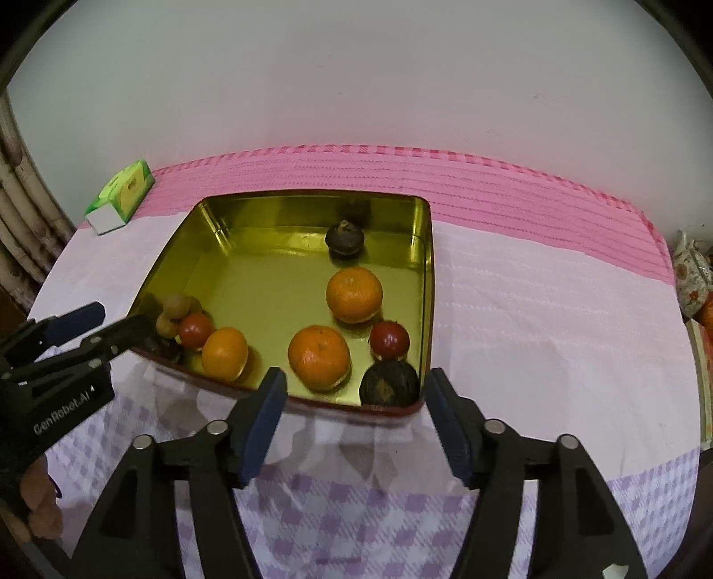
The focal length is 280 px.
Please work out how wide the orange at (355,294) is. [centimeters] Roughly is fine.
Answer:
4 centimeters
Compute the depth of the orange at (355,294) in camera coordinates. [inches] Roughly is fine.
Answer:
8 inches
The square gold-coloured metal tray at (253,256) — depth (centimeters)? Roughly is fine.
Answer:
26 centimeters
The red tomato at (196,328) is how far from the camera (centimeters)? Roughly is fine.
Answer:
19 centimeters
